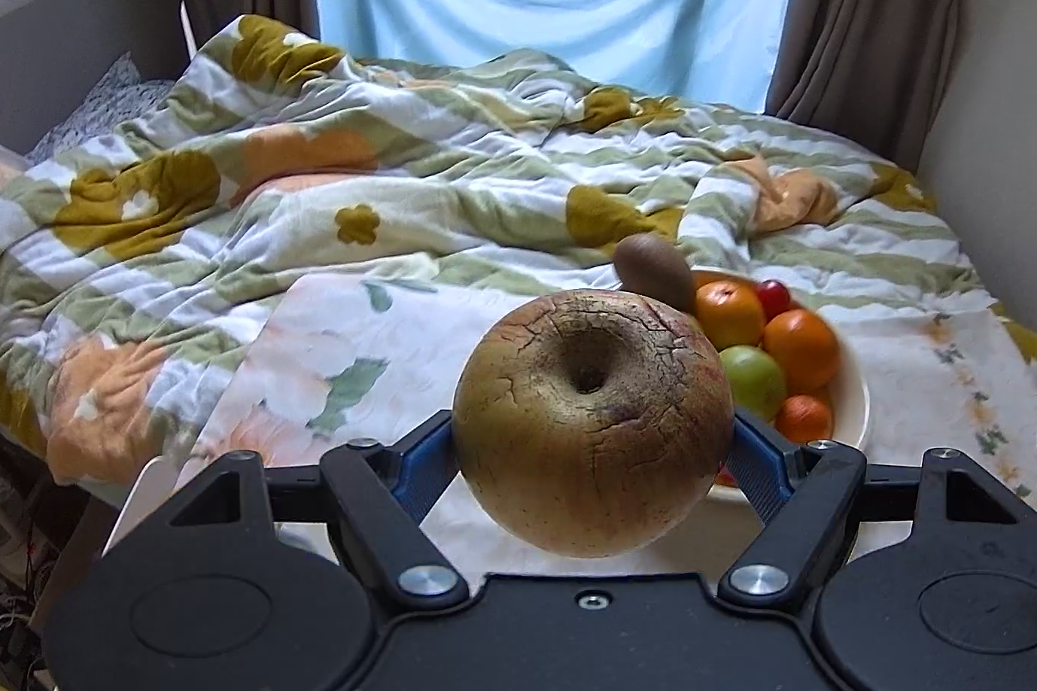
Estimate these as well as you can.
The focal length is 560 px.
I need the width of the large russet apple.
Around 6.5 cm
